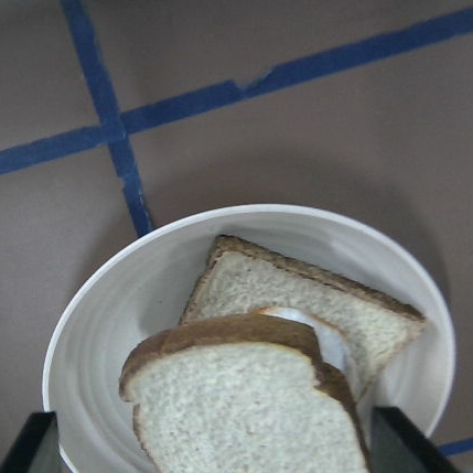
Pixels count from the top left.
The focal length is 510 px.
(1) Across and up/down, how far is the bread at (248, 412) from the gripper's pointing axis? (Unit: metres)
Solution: Move 0.021 m to the right and 0.025 m down.
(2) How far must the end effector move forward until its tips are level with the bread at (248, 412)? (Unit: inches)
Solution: Around 2.3 in forward.
